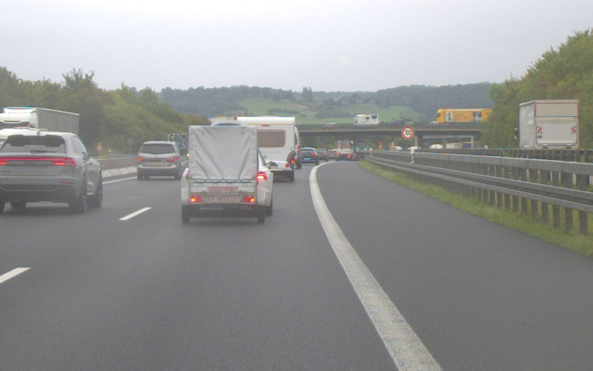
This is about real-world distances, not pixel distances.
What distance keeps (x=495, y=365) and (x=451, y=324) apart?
2.34 m

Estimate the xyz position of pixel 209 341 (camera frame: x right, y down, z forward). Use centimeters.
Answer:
(-67, 118, 1254)

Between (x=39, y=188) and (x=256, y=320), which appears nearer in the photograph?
(x=256, y=320)

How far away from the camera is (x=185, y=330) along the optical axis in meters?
13.1

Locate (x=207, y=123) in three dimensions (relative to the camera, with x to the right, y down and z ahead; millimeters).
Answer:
(-1599, -1095, 29286)

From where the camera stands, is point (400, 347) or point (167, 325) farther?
point (167, 325)

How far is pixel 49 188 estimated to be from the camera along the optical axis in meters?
33.0

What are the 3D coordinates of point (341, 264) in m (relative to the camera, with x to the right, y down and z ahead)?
(0.54, 0.95, 19.98)

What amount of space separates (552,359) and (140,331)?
3400 millimetres

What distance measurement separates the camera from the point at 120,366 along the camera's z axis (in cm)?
1112

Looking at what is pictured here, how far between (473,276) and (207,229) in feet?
32.3

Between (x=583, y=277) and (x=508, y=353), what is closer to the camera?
(x=508, y=353)

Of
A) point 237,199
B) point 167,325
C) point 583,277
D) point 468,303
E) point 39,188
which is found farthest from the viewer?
point 39,188

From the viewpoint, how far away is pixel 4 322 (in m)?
13.7

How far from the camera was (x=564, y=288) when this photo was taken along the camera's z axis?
1723cm

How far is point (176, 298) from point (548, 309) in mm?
3540

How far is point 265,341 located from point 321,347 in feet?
1.55

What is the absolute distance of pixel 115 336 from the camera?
12.7 m

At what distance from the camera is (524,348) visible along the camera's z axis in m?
12.3

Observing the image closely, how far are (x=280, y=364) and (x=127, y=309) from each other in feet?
13.4

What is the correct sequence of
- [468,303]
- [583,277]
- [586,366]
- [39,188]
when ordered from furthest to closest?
1. [39,188]
2. [583,277]
3. [468,303]
4. [586,366]

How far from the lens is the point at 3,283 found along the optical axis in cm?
1723

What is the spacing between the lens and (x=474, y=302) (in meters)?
15.7
